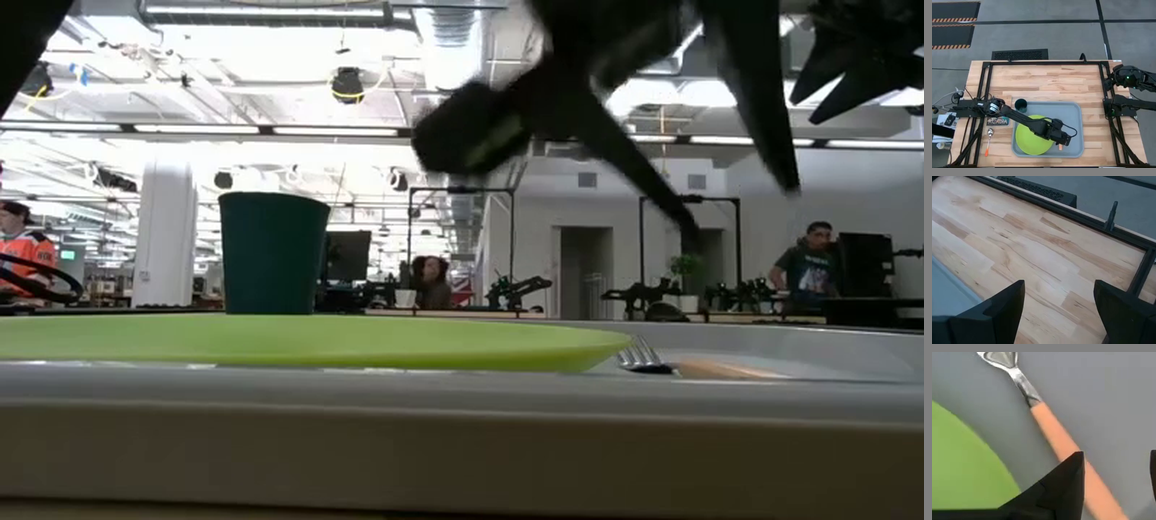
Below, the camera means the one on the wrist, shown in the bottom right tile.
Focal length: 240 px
(1) Can you estimate how far the spot at (x=1148, y=423) is from the fork at (x=1034, y=406)?
Solution: about 0.097 meters
(2) What's the depth of the spot at (x=970, y=462) in this frame?
Solution: about 0.144 meters
(3) How distant is the spot at (x=1114, y=474) from the spot at (x=970, y=462)?
Solution: about 0.105 meters
(4) Report the depth value at the fork at (x=1034, y=406).
Solution: about 0.162 meters
(5) Can you measure the spot at (x=959, y=396) to the spot at (x=950, y=394)?
Solution: about 0.005 meters
(6) Find the distance between the spot at (x=1143, y=391) and the camera.
Solution: about 0.184 meters
(7) How far off is the spot at (x=957, y=434) from whoever took this picture?
Solution: about 0.138 meters
